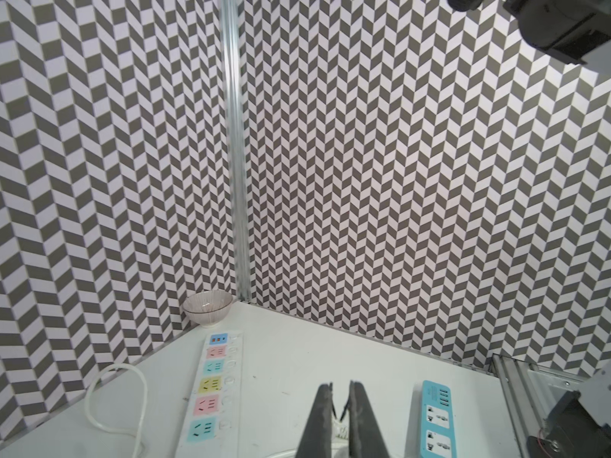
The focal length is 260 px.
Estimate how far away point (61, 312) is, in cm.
42.8
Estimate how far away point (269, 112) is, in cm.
64.2
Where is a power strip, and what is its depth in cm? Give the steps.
Position in the image: (436, 423)
Opposite edges: (421, 419), (453, 419)
Size in the image = 453 - 421 = 32 px
Real size: about 5.3 cm
Distance = focal length * real size / size in the image = 260 * 5.3 / 32 = 43.1 cm
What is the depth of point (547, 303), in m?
0.523
